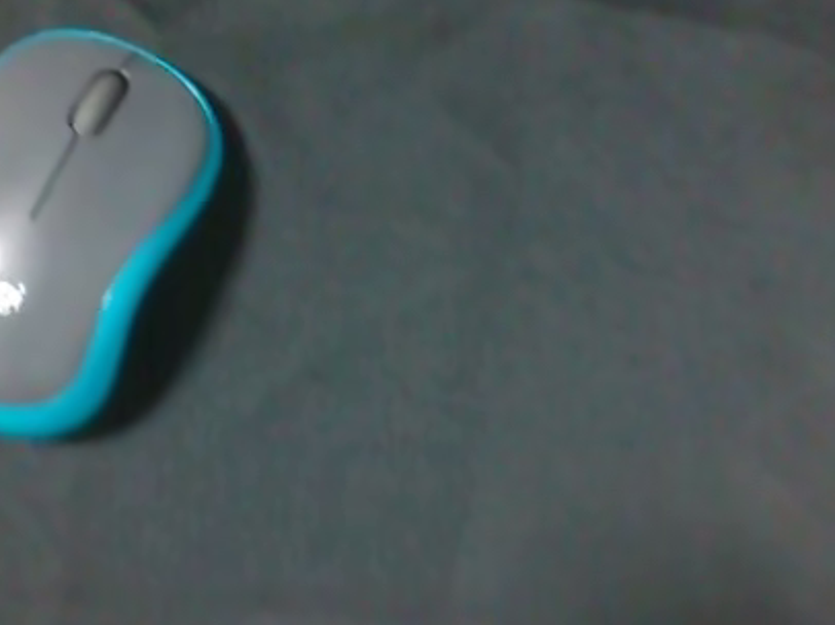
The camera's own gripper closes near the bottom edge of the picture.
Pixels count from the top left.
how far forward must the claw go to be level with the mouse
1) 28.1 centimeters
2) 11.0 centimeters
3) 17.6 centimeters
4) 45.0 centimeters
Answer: 3
